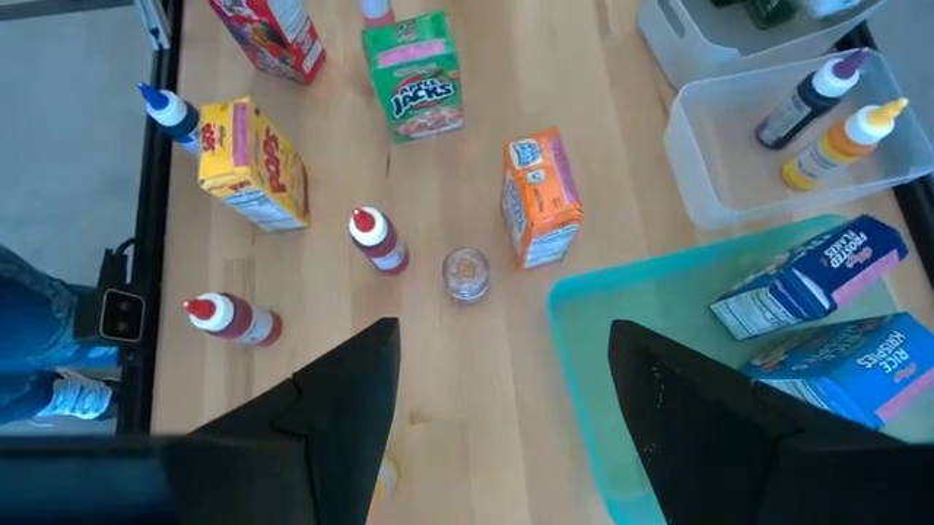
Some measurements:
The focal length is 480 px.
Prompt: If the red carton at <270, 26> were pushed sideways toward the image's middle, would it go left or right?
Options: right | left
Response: right

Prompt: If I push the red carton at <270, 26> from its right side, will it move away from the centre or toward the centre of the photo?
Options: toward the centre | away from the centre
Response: away from the centre

